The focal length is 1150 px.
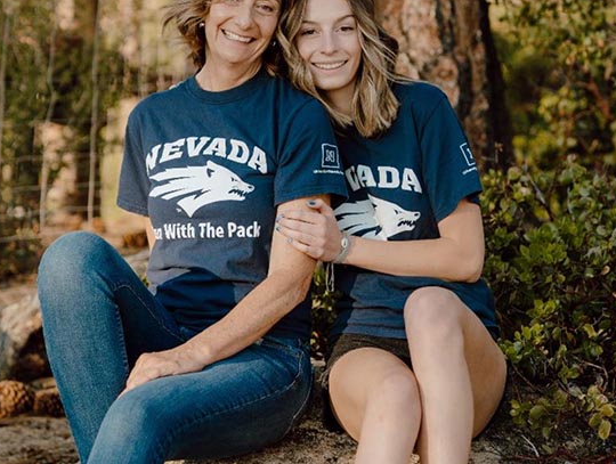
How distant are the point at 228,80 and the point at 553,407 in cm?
112

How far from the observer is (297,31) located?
2892 millimetres

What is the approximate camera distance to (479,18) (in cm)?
422

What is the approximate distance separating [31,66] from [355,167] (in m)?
3.53

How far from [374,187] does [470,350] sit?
0.51 meters

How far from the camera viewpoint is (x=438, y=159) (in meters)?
2.79

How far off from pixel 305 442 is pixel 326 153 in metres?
0.73

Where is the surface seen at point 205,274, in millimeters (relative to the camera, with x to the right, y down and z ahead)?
(-247, 102, 2792)

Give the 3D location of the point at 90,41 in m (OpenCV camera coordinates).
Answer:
(-1.17, -1.03, 6.16)

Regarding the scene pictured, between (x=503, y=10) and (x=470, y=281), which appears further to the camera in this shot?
(x=503, y=10)

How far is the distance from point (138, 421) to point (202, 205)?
0.65 meters

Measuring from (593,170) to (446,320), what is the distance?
2479 millimetres

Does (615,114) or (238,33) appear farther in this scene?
(615,114)

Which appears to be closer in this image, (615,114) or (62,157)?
(615,114)

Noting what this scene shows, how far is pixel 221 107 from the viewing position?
9.40 ft

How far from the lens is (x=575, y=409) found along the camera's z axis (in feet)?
9.12

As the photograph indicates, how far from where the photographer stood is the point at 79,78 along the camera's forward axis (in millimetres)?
6062

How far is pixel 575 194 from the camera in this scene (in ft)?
11.1

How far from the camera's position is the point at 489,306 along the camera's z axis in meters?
2.84

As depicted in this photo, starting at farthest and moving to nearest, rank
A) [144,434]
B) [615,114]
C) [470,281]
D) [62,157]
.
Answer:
[62,157]
[615,114]
[470,281]
[144,434]

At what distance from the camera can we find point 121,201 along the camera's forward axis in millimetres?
2968

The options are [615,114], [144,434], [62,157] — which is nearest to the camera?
[144,434]

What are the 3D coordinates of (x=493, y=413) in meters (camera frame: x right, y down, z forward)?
(0.44, 0.43, 2.79)
